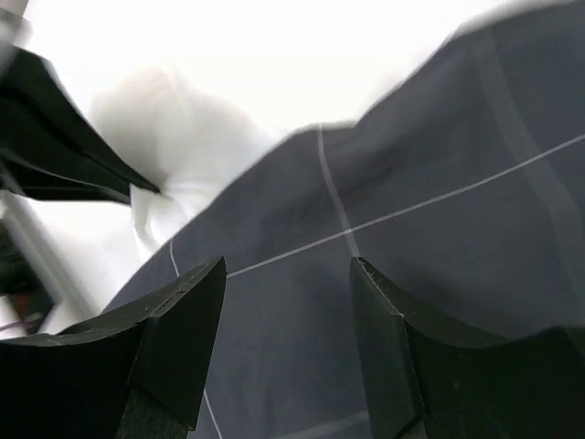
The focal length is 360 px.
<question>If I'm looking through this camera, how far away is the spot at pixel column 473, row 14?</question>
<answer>Roughly 0.202 m</answer>
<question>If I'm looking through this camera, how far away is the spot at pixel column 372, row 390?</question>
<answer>Roughly 0.104 m</answer>
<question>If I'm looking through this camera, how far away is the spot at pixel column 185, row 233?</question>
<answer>Roughly 0.220 m</answer>
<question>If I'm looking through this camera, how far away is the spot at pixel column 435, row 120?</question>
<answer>Roughly 0.197 m</answer>
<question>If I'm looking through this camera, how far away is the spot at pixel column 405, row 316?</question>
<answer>Roughly 0.083 m</answer>
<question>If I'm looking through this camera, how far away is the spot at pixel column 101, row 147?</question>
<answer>Roughly 0.225 m</answer>
